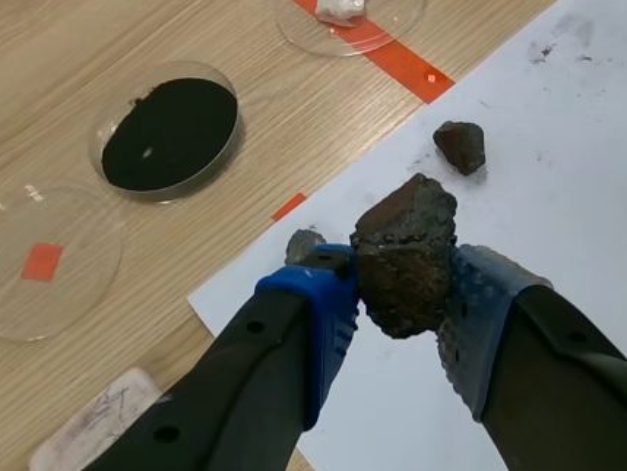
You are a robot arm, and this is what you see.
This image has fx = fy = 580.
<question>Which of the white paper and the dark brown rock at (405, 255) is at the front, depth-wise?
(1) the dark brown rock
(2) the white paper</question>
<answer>(1) the dark brown rock</answer>
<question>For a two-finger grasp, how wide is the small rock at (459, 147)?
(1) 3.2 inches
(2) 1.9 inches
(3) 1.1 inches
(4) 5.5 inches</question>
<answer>(3) 1.1 inches</answer>
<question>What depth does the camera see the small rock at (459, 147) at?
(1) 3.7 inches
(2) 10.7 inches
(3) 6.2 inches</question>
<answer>(2) 10.7 inches</answer>
